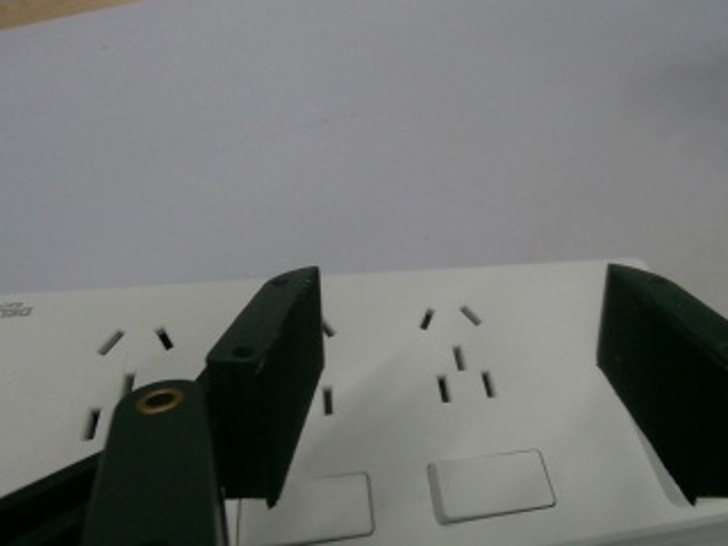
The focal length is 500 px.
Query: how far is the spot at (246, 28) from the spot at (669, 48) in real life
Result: Roughly 29.3 centimetres.
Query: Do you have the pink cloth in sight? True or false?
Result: False
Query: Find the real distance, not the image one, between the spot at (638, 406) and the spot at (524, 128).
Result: Around 20.6 centimetres.
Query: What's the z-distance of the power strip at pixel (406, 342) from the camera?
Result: The power strip at pixel (406, 342) sits about 14.3 centimetres away.
